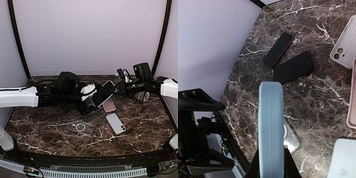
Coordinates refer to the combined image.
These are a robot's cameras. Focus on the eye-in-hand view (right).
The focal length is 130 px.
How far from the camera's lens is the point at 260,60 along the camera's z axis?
0.527 m

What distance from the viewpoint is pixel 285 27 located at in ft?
1.527

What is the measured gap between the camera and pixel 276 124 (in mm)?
59

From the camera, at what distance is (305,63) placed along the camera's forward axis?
336 mm

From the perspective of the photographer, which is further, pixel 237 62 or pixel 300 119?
pixel 237 62

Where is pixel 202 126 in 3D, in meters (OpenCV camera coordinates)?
(-0.116, 0.067, 0.201)

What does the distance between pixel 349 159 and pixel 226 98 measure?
25.45 inches

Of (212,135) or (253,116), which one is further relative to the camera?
(212,135)

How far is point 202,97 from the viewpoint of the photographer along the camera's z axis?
0.178 meters

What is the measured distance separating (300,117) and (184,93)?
0.270 m

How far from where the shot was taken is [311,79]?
323mm

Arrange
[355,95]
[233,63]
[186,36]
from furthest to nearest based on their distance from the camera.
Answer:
[233,63] → [186,36] → [355,95]

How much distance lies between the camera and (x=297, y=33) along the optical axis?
1.325ft

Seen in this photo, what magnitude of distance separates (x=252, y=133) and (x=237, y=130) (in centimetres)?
10.7

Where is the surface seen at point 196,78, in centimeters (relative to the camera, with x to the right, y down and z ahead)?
(-41.5, -6.2, 66.7)

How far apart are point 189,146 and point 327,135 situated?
0.910 ft

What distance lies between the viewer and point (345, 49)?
26.0 centimetres
